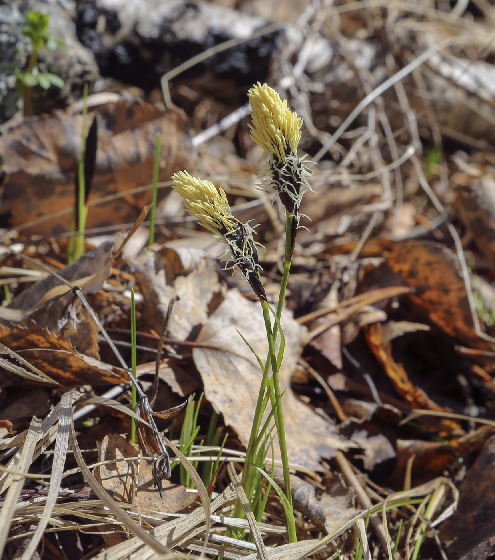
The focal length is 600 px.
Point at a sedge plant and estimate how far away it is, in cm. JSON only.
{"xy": [246, 261], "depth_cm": 11.3}
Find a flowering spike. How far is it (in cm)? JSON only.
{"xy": [279, 149], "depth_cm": 10.7}
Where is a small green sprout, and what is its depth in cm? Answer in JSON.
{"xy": [36, 45], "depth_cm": 19.6}
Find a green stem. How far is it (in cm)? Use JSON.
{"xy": [270, 391], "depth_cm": 12.1}
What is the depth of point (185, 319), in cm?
17.5
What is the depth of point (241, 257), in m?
0.112
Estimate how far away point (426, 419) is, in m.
0.190
